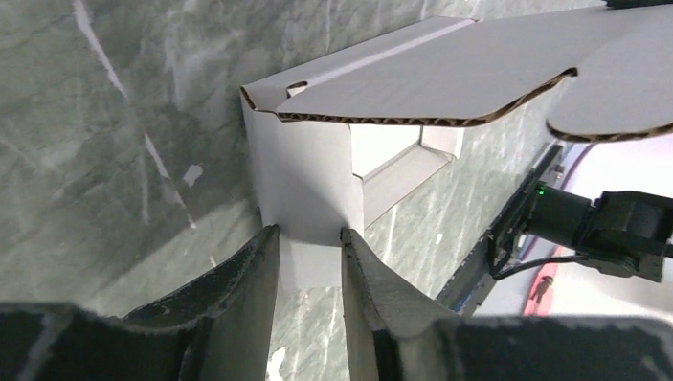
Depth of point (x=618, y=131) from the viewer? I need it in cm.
7.3
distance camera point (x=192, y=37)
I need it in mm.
129
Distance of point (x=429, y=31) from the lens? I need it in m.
0.182
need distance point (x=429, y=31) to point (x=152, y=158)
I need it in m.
0.127
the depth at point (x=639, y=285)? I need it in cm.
100.5
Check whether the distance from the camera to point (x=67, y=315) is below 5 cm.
Yes
